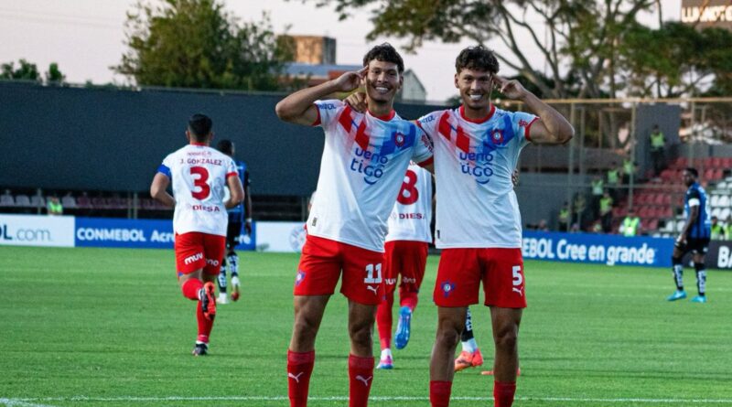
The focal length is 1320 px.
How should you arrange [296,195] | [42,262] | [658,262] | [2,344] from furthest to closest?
[296,195] → [658,262] → [42,262] → [2,344]

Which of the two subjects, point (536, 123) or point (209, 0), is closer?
point (536, 123)

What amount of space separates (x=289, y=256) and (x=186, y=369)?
26400mm

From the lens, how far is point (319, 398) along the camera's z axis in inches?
367

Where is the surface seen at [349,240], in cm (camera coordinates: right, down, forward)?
(-10, 23, 805)

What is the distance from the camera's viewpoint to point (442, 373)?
805 cm

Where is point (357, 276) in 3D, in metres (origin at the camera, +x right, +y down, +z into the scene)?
(-0.05, 0.45, 8.05)

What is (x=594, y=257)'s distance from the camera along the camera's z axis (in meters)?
38.8

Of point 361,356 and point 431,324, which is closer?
point 361,356

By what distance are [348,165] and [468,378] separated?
3504mm

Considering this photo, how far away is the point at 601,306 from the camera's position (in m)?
21.0

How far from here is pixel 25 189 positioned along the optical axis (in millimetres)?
42594

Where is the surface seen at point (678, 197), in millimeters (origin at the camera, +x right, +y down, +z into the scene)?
(9551, -196, 40344)

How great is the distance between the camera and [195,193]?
12.3 metres

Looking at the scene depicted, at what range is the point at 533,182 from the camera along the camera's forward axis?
4466cm

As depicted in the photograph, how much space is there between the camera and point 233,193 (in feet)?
40.8

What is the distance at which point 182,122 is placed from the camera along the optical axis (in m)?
43.7

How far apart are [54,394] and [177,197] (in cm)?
353

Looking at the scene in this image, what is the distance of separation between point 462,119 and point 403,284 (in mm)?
3932

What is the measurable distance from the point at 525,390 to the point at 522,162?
36271mm

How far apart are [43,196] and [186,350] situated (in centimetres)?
3199

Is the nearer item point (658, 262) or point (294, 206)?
point (658, 262)

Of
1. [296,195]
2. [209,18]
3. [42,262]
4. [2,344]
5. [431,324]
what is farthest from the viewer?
[209,18]
